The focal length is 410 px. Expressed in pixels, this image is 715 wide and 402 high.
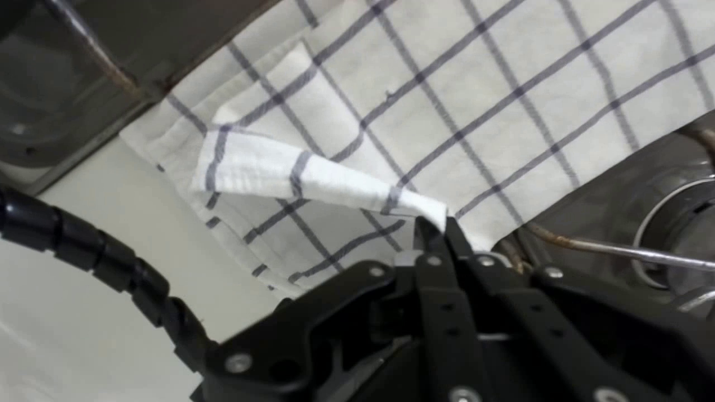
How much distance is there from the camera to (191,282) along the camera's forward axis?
0.823ft

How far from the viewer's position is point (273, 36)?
0.21 m

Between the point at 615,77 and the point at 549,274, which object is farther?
the point at 615,77

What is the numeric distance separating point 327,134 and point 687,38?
0.19 m

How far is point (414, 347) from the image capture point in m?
0.09

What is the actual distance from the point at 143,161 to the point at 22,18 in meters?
0.09

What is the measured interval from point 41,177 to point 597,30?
0.31 meters

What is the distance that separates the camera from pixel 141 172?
0.740 ft

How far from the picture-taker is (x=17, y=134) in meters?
0.21

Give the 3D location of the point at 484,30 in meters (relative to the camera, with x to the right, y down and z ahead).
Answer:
(0.064, -0.089, 0.213)

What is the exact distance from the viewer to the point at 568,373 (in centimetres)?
7.4

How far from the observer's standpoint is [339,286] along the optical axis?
0.11 m

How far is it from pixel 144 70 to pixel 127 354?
177 mm

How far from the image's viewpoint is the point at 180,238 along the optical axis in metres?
0.24

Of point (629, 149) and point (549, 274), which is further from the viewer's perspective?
point (629, 149)

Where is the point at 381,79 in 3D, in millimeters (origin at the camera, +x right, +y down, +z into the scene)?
(11, -66, 218)

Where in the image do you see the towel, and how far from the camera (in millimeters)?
(347, 181), 167 millimeters
